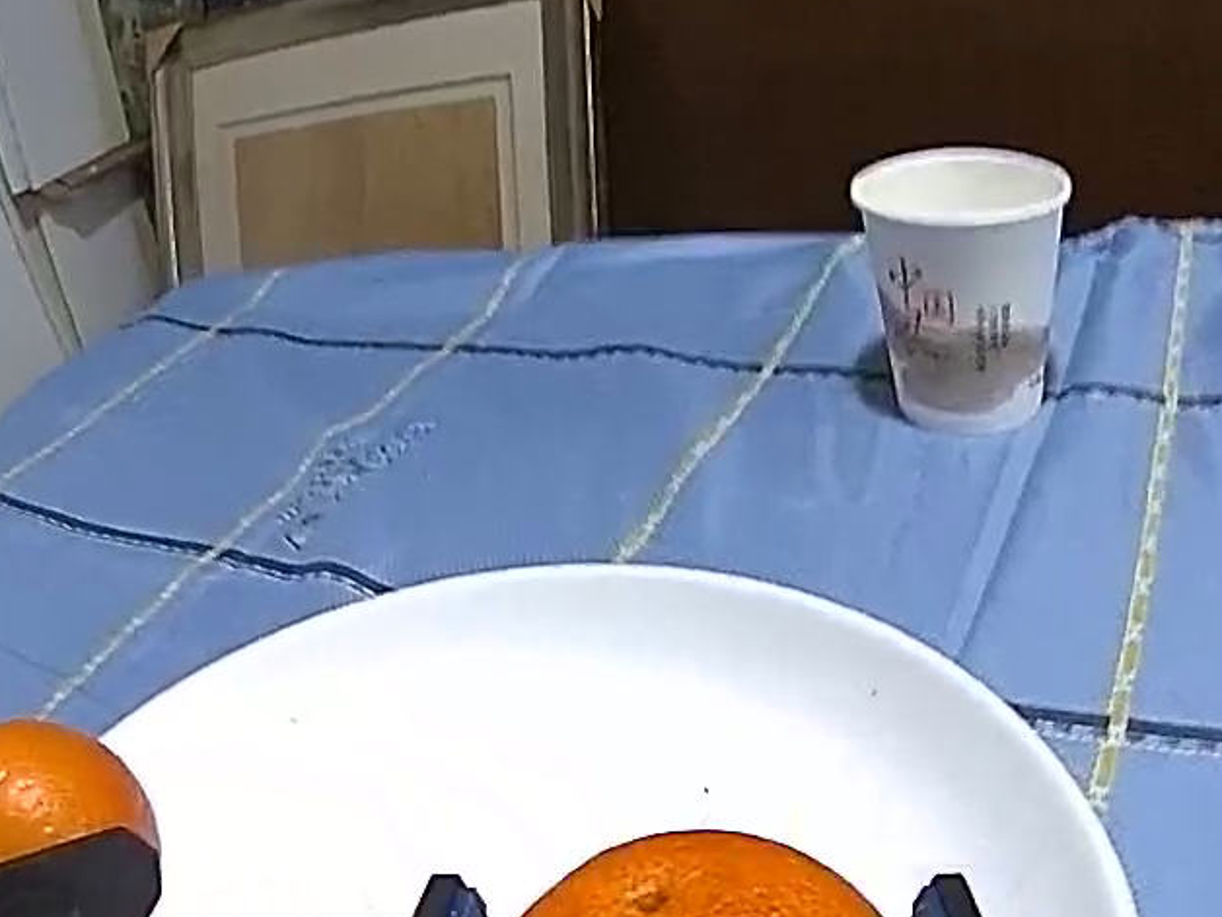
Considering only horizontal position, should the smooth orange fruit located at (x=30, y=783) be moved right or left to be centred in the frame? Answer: right
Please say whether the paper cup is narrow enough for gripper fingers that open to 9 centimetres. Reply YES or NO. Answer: YES
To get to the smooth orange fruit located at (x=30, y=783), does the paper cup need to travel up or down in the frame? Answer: down
